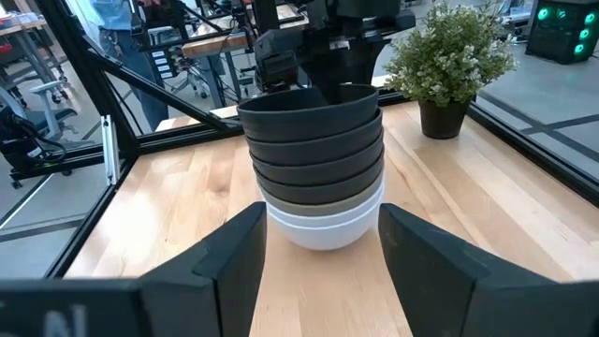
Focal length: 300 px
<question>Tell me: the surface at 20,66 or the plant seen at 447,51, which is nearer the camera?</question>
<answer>Looks like the plant seen at 447,51.</answer>
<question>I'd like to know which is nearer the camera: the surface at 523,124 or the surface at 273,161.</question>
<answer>The surface at 273,161, I think.</answer>
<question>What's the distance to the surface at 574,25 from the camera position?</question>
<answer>Looks like 2.84 meters.</answer>
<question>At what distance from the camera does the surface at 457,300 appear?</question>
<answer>I'd say 0.07 meters.</answer>
